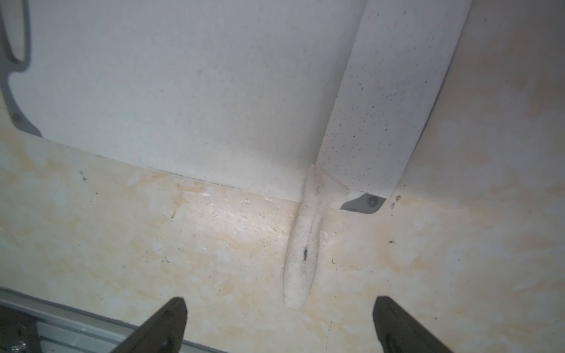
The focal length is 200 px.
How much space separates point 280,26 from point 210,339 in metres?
0.287

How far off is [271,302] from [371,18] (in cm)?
22.7

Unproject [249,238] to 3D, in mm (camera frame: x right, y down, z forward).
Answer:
(-28, 48, 181)

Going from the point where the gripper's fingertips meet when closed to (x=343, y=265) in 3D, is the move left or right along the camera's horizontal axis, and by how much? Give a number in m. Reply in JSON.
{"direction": "right", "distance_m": 0.057}

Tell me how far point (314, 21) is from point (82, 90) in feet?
0.589

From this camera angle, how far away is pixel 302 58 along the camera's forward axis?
13.2 cm

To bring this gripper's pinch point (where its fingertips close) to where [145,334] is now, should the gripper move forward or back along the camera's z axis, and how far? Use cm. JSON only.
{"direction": "back", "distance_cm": 2.8}

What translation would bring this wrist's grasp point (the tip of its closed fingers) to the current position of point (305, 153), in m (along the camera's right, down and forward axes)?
(0.019, -0.072, 0.055)

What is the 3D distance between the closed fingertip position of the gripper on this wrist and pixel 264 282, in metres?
0.106

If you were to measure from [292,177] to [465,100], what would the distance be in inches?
4.98

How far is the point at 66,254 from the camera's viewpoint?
212mm

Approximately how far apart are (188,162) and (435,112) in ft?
0.613

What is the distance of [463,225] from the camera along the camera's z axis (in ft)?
0.510

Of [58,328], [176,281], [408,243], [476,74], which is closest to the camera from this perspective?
[476,74]

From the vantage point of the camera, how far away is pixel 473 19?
120 mm

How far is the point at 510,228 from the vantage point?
0.151 m

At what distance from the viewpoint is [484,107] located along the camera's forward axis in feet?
0.434

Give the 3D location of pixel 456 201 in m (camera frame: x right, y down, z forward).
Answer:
(0.135, 0.014, 0.151)

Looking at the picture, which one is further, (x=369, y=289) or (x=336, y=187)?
(x=369, y=289)

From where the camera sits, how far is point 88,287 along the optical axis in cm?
22.2

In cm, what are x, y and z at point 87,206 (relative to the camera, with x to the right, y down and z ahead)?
(-18.6, 2.1, 19.1)

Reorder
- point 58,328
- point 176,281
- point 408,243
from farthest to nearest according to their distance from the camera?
point 58,328, point 176,281, point 408,243

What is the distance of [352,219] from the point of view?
6.48 inches

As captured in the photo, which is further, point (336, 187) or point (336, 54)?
point (336, 187)

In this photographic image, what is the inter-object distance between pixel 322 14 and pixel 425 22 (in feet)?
0.201

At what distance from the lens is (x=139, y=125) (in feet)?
0.514

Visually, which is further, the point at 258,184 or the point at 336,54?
the point at 258,184
